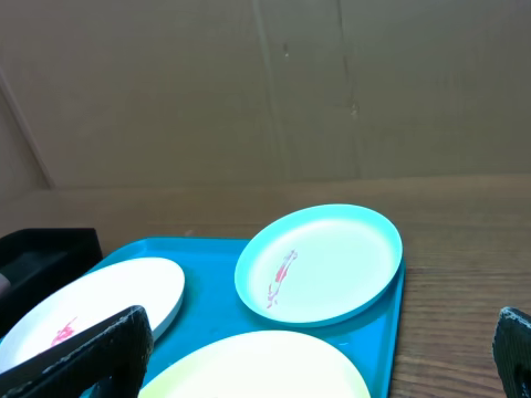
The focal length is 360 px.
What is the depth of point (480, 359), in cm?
28.3
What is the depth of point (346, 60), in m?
0.571
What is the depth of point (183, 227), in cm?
59.5
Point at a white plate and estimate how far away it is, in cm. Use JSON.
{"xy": [141, 281], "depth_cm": 44.1}
